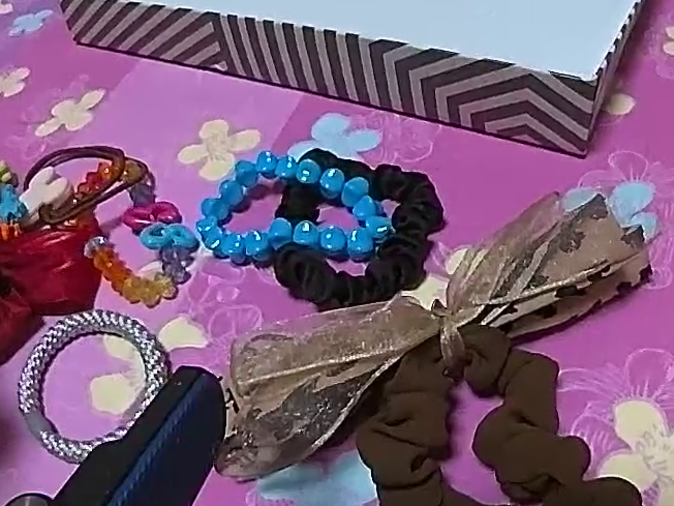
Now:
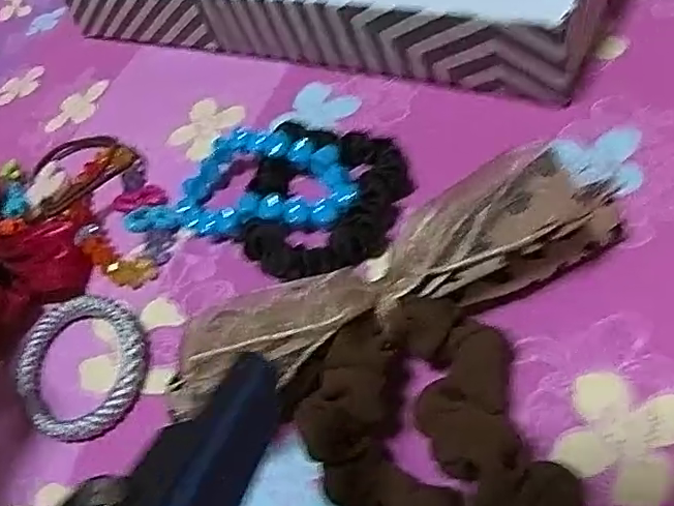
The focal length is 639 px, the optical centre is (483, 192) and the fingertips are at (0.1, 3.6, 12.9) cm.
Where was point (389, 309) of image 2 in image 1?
[451, 337]
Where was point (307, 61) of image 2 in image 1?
[323, 91]
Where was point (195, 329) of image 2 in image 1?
[236, 351]
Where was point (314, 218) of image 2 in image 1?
[350, 247]
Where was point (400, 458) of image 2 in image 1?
[454, 481]
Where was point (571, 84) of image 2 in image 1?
[589, 135]
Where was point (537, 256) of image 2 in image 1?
[582, 292]
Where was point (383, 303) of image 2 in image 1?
[445, 331]
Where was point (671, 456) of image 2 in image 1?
out of view
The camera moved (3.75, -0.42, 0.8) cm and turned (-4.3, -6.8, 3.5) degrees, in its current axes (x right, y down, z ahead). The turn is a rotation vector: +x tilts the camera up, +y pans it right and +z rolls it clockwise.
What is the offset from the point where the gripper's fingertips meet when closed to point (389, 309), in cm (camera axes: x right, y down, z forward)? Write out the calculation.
Same point in image 1: (451, 337)
Lens distortion: small
Without the rotation = (451, 337) rotated by (4.3, 6.8, -3.5) degrees = (534, 287)
Parallax in x = 534 - 389 = 145 px
Pixels from centre = 534 - 483 = 51 px
Depth = (focal length * move right - pixels from centre * move ahead) / parallax = (639 * 3.75 - 51 * 0.8) / 145 = (2396.25 - 40.8) / 145 = 2355.45 / 145 = 16.2 cm
Right of the camera = (x - centre x) * depth / focal length = (389 - 483) * 16.2 / 639 = -2.4 cm
Down from the camera = (y - centre y) * depth / focal length = (309 - 192) * 16.2 / 639 = 3.0 cm
From the fingertips = (right, down, depth) - fingertips = (-2.4, 3.0, 16.2) - (0.1, 3.6, 12.9) = (-2.5, -0.6, 3.3) cm
Is that point where the fingertips would close? no
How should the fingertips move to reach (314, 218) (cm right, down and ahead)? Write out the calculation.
Same point in image 1: (350, 247)
Lens distortion: small
Without the rotation = (350, 247) rotated by (4.3, 6.8, -3.5) degrees = (430, 204)
Parallax in x = 430 - 314 = 116 px
Pixels from centre = 430 - 483 = -53 px
Depth = (focal length * move right - pixels from centre * move ahead) / parallax = (639 * 3.75 - (-53) * 0.8) / 116 = (2396.25 - (-42.4)) / 116 = 2438.65 / 116 = 21.0 cm
Right of the camera: about -5.7 cm
Down from the camera: about 0.9 cm
From the fingertips = (right, down, depth) - fingertips = (-5.7, 0.9, 21.0) - (0.1, 3.6, 12.9) = (-5.8, -2.7, 8.1) cm
Is that point where the fingertips would close? no
